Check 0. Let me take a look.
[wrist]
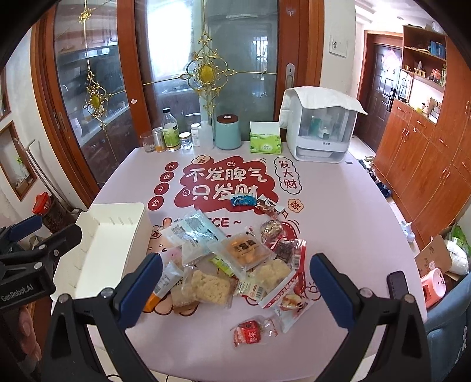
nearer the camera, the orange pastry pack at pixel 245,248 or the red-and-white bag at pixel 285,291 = the red-and-white bag
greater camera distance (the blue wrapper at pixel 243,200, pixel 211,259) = the blue wrapper at pixel 243,200
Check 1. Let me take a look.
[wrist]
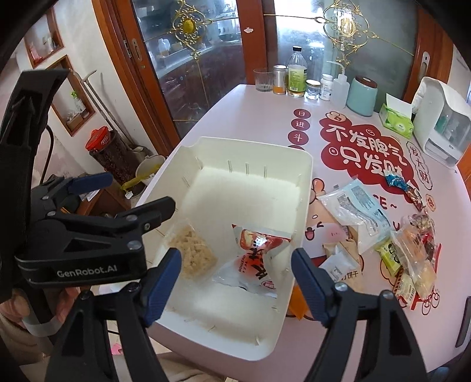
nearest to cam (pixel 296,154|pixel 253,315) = pixel 253,315
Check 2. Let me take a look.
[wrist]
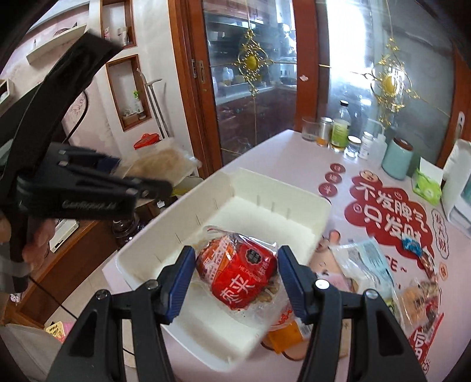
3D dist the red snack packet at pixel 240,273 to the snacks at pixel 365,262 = 292mm
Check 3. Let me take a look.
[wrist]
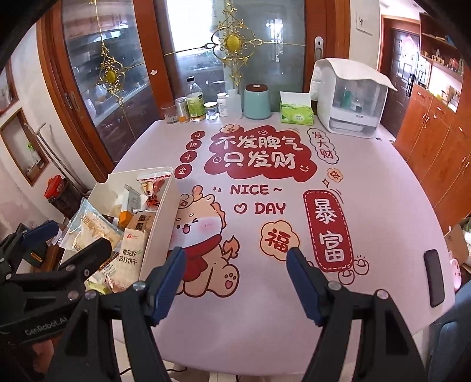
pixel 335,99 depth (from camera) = 476mm
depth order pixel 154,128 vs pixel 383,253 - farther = pixel 154,128
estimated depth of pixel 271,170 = 474mm
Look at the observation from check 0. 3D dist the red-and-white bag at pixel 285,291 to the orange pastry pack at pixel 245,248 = 122mm
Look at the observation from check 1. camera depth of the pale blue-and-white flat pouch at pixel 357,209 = 276mm
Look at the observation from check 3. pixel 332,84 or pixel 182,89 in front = pixel 332,84
